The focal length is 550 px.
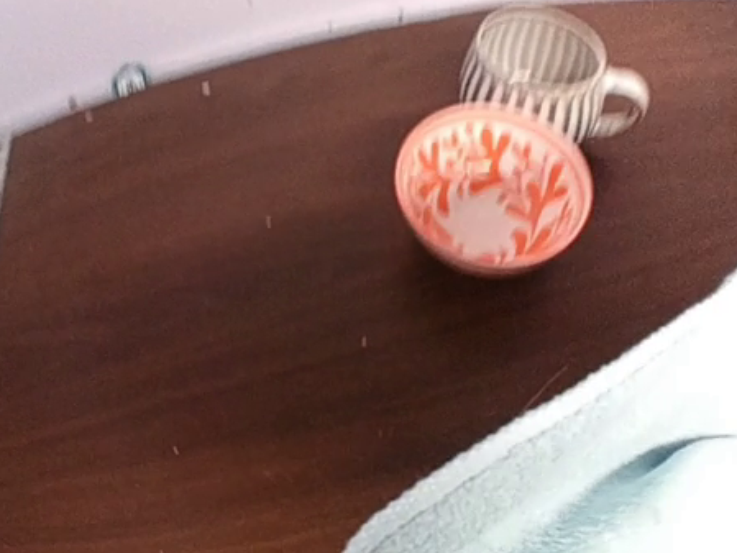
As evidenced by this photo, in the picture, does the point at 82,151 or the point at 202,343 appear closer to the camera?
the point at 202,343

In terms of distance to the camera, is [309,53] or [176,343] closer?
[176,343]

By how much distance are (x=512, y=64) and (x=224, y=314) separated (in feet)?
0.868

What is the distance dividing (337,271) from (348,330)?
42mm

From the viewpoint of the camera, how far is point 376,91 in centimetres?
42.7

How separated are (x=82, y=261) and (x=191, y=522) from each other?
0.683ft

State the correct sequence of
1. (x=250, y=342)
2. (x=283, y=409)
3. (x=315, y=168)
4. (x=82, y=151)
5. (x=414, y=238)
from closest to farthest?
1. (x=283, y=409)
2. (x=250, y=342)
3. (x=414, y=238)
4. (x=315, y=168)
5. (x=82, y=151)

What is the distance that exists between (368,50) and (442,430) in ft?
1.062

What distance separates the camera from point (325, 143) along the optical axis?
404 millimetres

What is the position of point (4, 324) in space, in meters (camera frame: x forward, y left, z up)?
(0.352, 0.273, -0.033)

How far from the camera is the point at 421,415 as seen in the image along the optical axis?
0.305m

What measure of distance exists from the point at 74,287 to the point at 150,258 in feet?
0.206

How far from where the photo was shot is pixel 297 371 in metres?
0.323

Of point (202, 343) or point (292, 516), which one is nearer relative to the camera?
point (292, 516)

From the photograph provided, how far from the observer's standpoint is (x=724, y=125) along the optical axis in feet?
1.302

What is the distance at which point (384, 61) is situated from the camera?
44.4 centimetres

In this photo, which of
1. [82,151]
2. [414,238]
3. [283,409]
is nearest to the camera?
[283,409]

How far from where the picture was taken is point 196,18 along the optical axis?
44.9cm

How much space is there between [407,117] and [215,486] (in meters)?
0.294

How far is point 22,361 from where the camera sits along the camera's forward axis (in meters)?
0.337

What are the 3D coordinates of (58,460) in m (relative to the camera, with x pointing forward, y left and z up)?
(0.302, 0.199, -0.117)

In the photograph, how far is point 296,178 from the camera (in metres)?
0.390

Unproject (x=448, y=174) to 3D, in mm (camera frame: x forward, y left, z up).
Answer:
(352, -52, 66)
